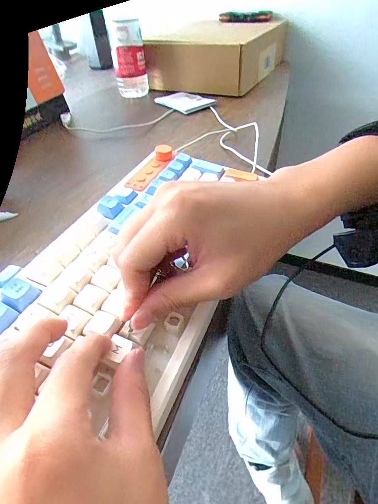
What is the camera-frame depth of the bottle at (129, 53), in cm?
57.3
